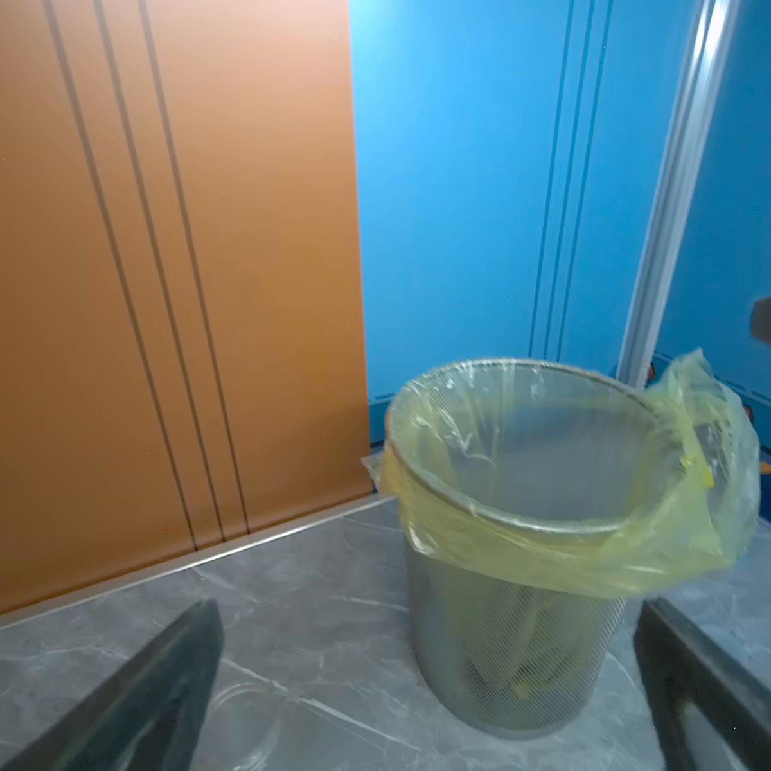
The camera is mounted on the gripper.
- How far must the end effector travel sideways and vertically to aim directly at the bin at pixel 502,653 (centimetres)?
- Needs 5.9 centimetres right and 27.5 centimetres down to point at the bin at pixel 502,653.
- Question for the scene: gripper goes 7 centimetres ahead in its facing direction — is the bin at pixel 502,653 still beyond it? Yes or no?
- yes
